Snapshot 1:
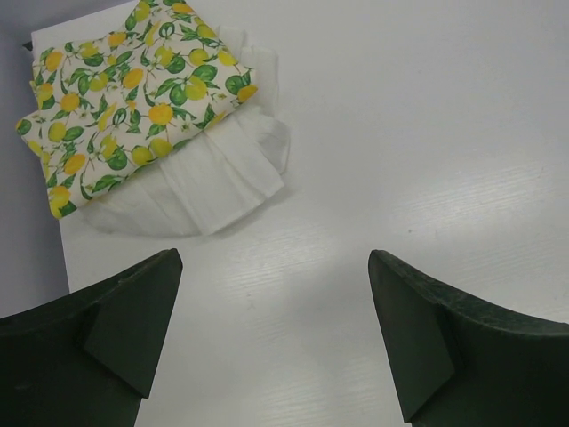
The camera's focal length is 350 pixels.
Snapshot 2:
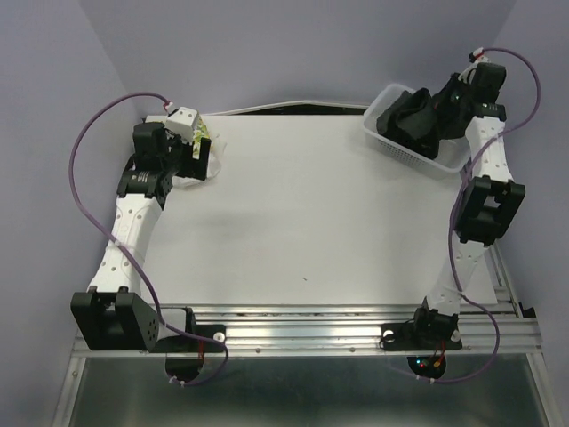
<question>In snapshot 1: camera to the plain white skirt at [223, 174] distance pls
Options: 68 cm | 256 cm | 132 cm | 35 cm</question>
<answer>35 cm</answer>
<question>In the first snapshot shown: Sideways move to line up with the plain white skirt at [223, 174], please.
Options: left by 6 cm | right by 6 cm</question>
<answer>left by 6 cm</answer>
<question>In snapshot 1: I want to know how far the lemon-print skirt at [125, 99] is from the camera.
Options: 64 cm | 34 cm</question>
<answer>34 cm</answer>
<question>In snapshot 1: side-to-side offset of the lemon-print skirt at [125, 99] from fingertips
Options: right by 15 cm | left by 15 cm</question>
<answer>left by 15 cm</answer>
